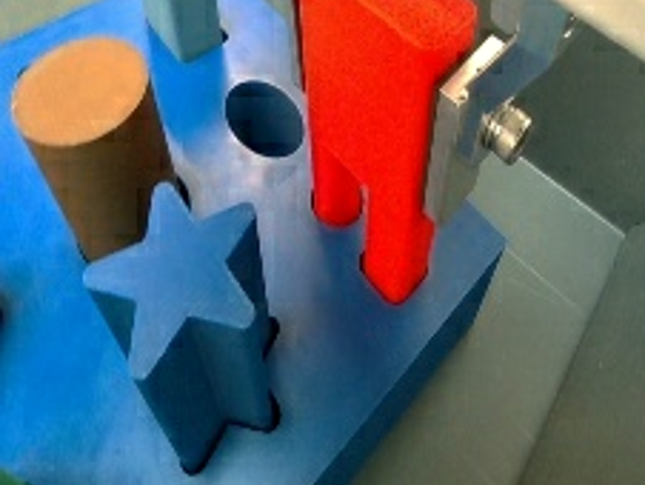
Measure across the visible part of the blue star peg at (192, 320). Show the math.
True size ≈ 4.2 cm
Edges: (130, 353), (262, 285)
Apparent size = √((262 − 130)² + (353 − 285)²) = 148 px
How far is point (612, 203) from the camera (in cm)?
25.3
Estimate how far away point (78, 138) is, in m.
0.131
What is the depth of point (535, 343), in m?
0.218
